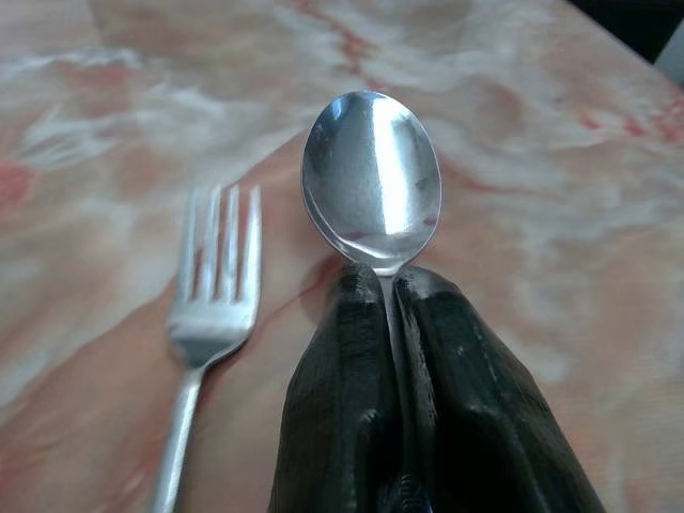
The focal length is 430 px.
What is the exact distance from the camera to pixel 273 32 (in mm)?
262

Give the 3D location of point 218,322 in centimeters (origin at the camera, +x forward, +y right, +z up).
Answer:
(11.8, -3.4, -1.9)

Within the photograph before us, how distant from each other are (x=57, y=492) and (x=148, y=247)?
71 millimetres

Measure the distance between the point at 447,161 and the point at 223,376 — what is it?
12.7 cm

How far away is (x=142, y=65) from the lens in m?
0.221

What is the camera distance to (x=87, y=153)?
0.554ft

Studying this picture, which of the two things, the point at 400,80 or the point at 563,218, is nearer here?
the point at 563,218

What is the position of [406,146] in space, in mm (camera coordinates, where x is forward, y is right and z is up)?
(131, 20, 32)

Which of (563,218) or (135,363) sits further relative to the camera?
(563,218)

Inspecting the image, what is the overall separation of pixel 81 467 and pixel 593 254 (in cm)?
16.5

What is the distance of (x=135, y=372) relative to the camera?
0.109 metres

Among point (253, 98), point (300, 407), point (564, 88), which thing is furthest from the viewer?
point (564, 88)

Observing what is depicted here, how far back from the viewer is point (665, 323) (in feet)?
0.435

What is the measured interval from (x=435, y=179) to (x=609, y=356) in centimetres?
7.3

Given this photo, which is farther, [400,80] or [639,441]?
[400,80]

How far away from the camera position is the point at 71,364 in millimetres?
109

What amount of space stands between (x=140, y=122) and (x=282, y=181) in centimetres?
7.5

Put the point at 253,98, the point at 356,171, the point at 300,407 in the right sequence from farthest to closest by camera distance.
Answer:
the point at 253,98 > the point at 356,171 > the point at 300,407

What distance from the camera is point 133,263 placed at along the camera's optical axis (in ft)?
0.435

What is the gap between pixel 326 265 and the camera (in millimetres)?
135

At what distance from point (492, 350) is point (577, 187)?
0.142m

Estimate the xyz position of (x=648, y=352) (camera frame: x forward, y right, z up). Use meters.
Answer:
(0.125, 0.090, -0.029)

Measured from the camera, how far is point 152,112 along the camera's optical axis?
0.192 m
